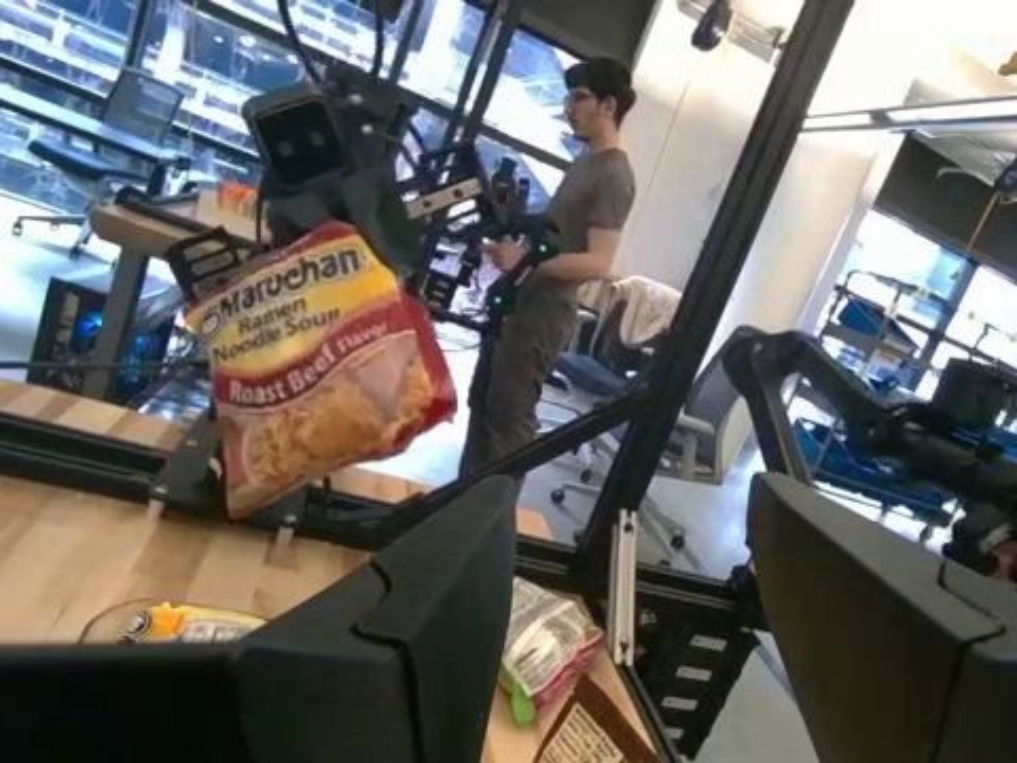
(1) Estimate the distance between the camera and the ramen packet at <333, 384>.
Solution: I'd say 304 millimetres.
(2) how wide is the ramen packet at <333, 384>, more than 50 millimetres?
Solution: Yes.
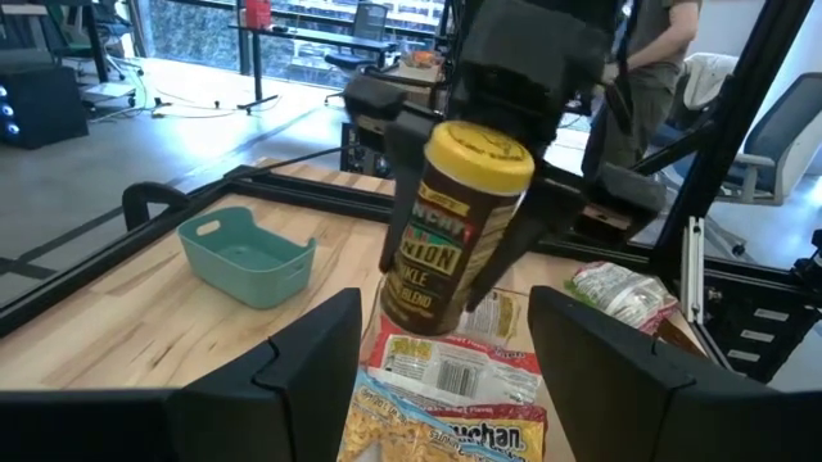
(3) Estimate the distance between the camera and the yellow-lidded can.
Solution: I'd say 169 millimetres.
(4) how wide is the yellow-lidded can, more than 90 millimetres?
Solution: No.
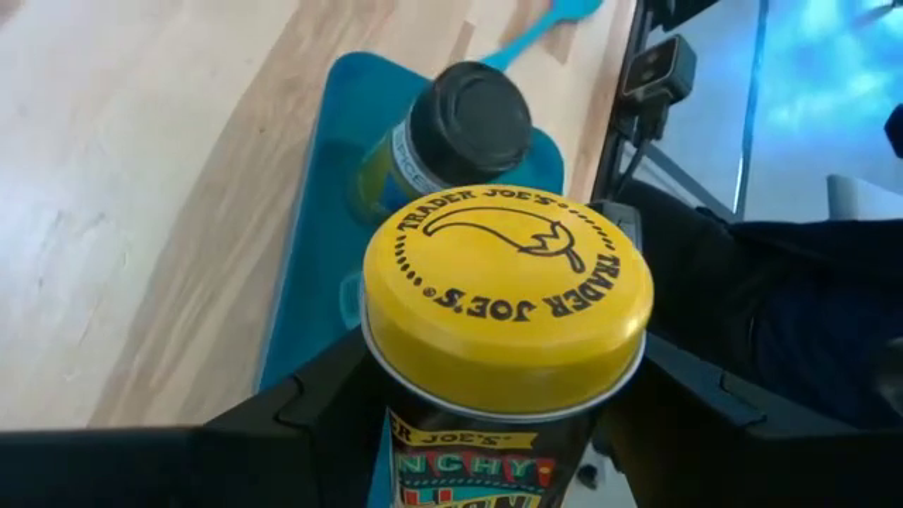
(5) Estimate the distance between the camera and the blue tray.
Solution: I'd say 268 millimetres.
(6) how wide is the yellow lid at <510, 281>, more than 20 millimetres?
Solution: Yes.
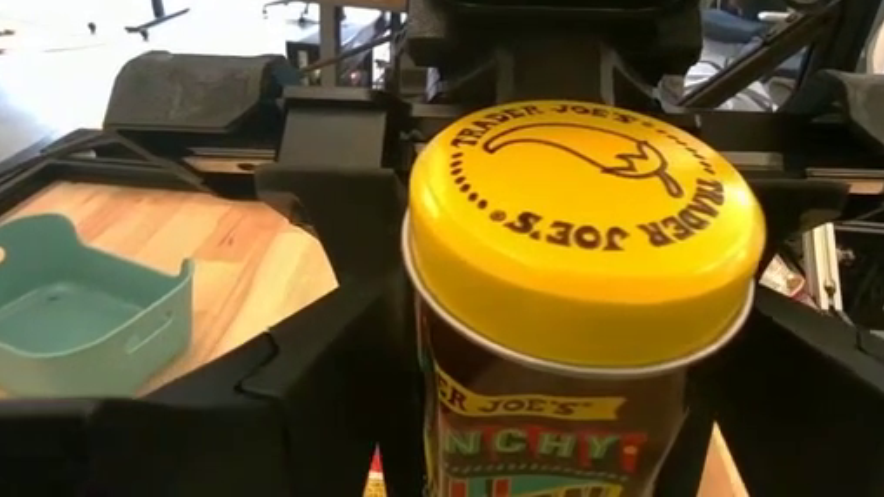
(7) Estimate the distance between the camera and the yellow lid.
Solution: I'd say 69 millimetres.
